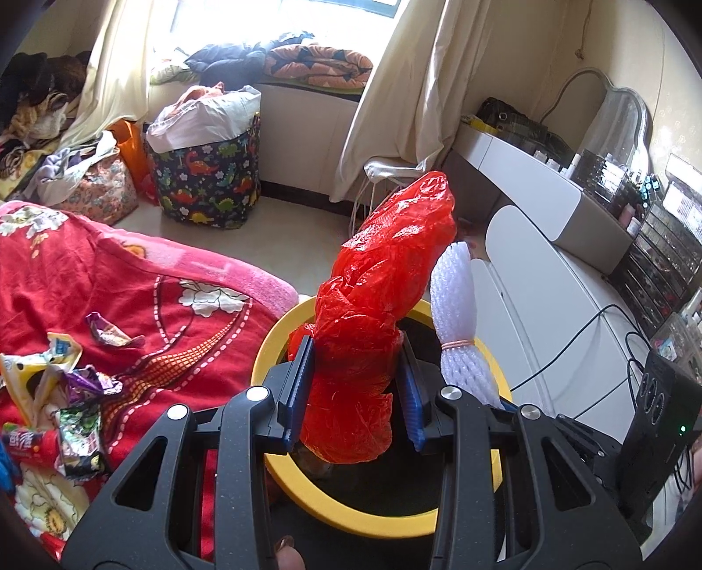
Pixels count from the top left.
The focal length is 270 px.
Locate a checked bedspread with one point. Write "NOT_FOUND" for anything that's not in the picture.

NOT_FOUND

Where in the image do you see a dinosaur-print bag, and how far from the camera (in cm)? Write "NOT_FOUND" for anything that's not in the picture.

(206,176), 91 cm

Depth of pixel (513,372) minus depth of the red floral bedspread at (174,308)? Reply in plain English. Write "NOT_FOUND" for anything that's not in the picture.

Depth difference is 26 cm.

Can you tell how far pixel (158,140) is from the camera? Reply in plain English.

It's about 73 cm away.

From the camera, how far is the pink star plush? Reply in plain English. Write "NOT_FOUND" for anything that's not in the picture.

NOT_FOUND

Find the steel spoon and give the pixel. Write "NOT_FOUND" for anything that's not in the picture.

NOT_FOUND

